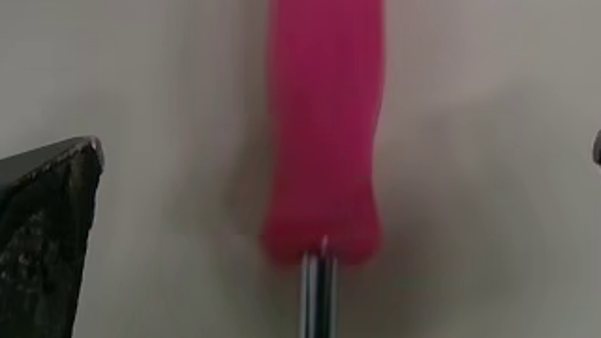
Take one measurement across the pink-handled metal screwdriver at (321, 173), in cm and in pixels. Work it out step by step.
True size ≈ 1.5 cm
Opposite edges: (274, 173), (370, 175)
Apparent size = √((370 − 274)² + (175 − 173)²) = 96 px
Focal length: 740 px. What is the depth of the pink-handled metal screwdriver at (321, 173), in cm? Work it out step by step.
Depth = focal length × true size / apparent size = 740 × 1.5 / 96 = 11.6 cm
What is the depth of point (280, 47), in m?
0.123
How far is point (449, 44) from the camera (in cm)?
13.6
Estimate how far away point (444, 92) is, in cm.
13.1
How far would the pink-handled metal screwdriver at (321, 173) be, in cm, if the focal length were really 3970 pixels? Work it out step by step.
Depth = focal length × true size / apparent size = 3970 × 1.5 / 96 = 62.0 cm
